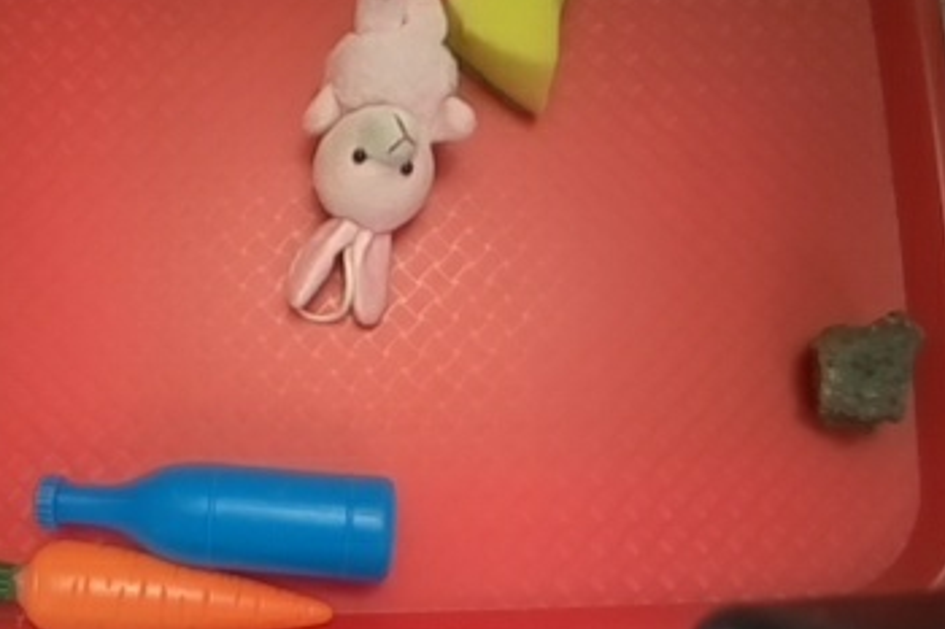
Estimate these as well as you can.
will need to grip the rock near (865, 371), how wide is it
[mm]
32 millimetres

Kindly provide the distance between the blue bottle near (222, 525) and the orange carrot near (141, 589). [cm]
3.2 centimetres

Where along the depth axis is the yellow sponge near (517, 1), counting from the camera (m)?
0.280 metres

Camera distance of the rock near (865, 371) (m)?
0.274 metres

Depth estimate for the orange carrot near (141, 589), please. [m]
0.271 metres

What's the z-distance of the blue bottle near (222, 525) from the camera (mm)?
268 millimetres

